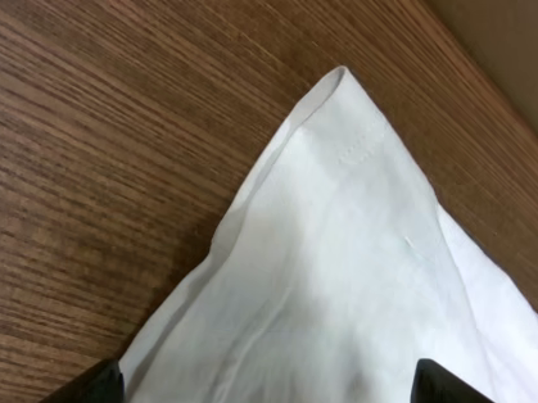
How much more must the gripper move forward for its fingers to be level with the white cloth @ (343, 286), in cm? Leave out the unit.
5.9
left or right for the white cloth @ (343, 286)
right
